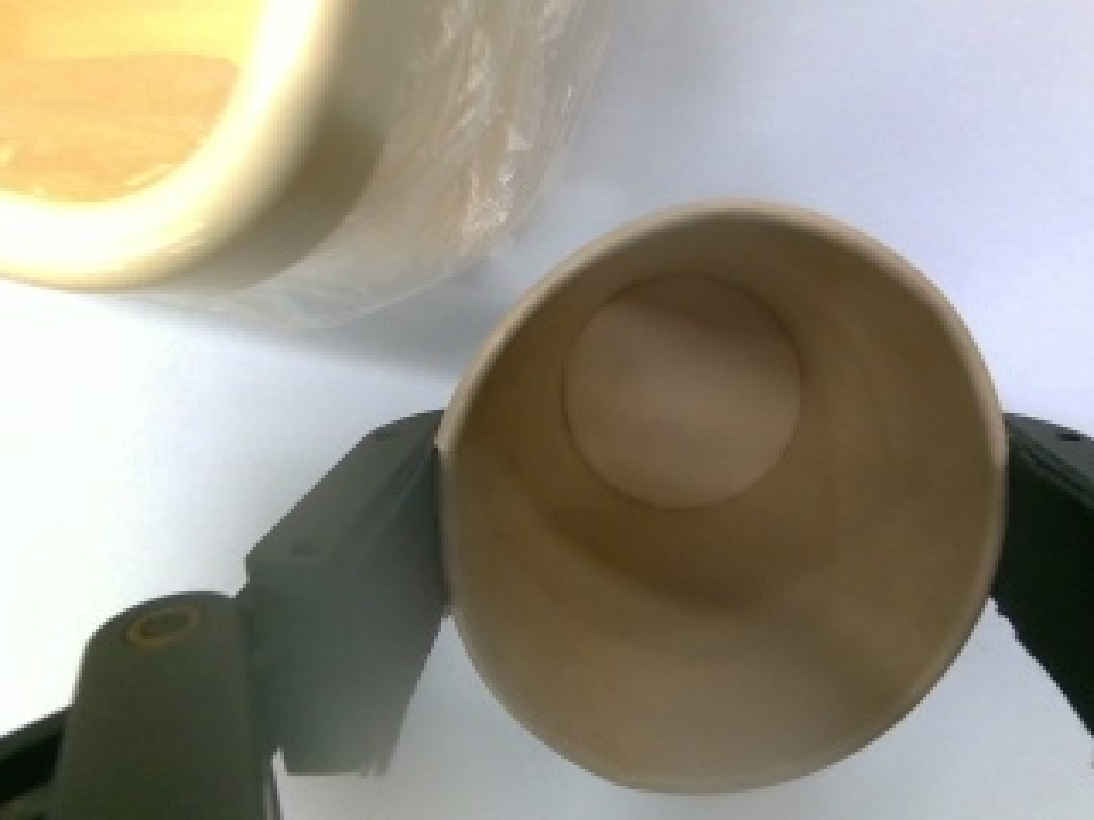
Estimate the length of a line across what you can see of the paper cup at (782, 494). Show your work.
Physical size ≈ 6.8 cm
Endpoints: (442, 508), (1002, 485)
Apparent size = √((1002 - 442)² + (508 - 485)²) = 560 px
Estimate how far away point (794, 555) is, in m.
0.154
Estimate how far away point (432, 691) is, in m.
0.247
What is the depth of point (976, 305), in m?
0.225
